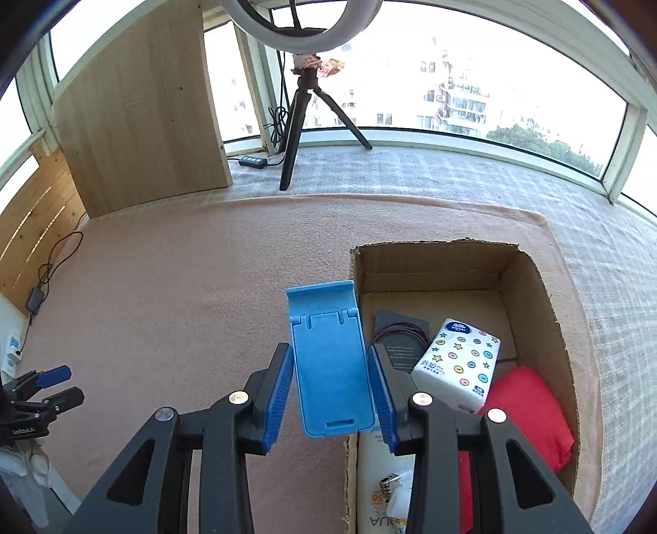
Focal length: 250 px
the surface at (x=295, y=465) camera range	168 mm.
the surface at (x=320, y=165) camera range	411 mm.
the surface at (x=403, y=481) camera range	123 mm.
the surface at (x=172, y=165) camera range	376 mm.
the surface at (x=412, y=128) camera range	430 mm.
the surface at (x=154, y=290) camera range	288 mm.
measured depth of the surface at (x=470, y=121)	383 mm.
